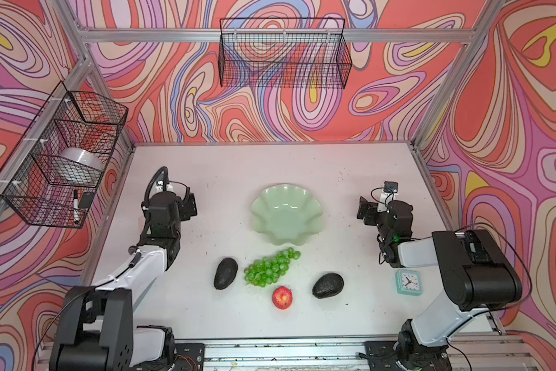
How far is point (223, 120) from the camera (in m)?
1.193
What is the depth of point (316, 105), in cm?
115.7
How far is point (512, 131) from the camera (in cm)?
80.4
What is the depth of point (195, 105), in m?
1.136
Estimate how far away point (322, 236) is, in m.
0.976
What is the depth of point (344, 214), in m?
1.031
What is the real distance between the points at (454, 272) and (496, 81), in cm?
66.6
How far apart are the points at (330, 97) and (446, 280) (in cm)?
77.1
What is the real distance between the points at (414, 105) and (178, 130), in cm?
93.4
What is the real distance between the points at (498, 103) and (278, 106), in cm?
68.1
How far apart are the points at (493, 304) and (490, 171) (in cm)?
54.0
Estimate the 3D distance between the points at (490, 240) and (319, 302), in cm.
45.9
